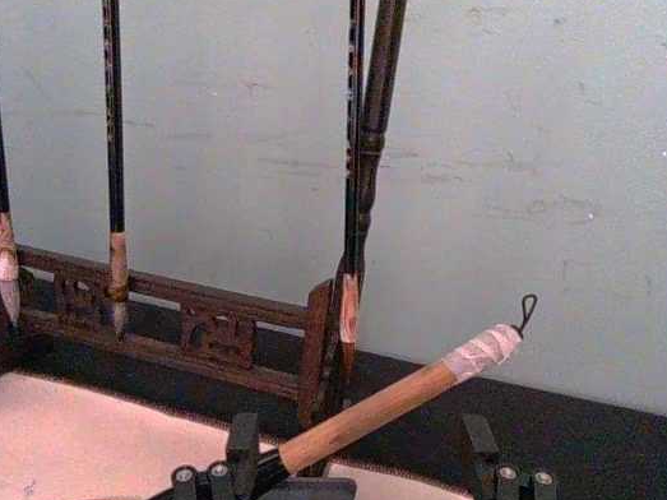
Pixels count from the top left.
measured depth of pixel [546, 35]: 14 inches.
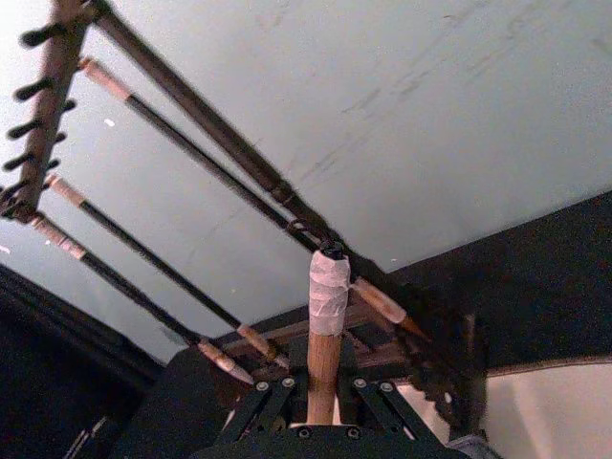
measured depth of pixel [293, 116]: 14 inches.
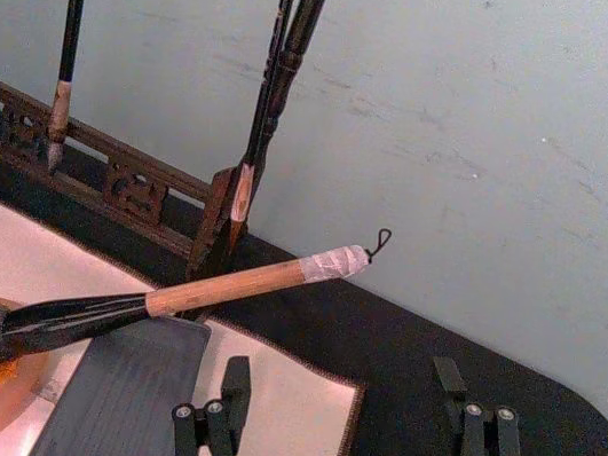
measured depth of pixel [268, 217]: 19 inches.
